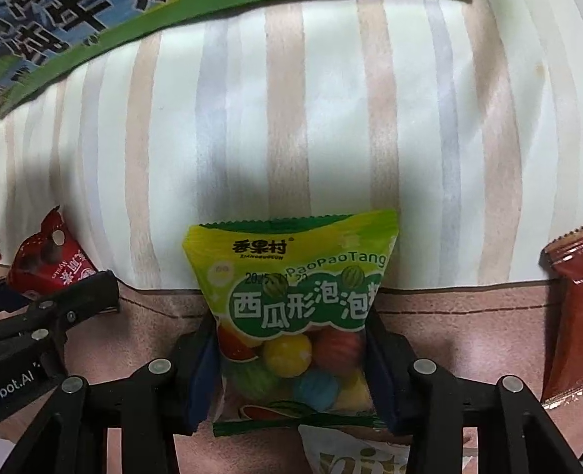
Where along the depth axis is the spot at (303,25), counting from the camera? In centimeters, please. 12.2
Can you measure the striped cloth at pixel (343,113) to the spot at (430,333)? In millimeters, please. 103
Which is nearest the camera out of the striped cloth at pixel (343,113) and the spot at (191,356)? spot at (191,356)
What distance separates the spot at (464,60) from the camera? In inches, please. 4.2
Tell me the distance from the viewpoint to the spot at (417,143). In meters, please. 0.116
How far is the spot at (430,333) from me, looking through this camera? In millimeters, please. 124
